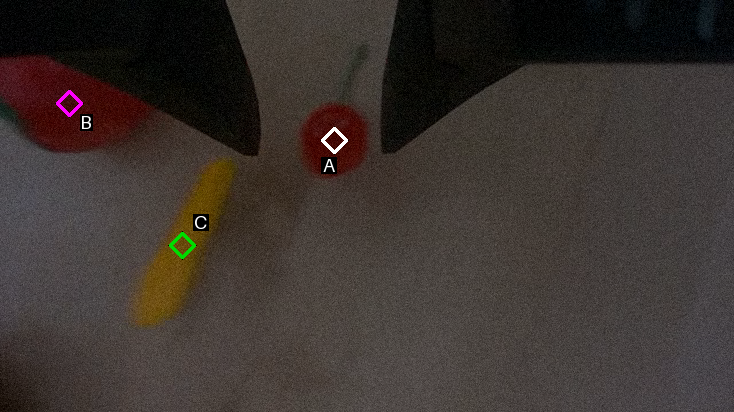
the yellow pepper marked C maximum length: 6.8 centimeters
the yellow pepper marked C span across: 1.4 centimeters
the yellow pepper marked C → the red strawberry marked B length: 5.5 centimeters
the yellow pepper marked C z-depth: 12.7 centimeters
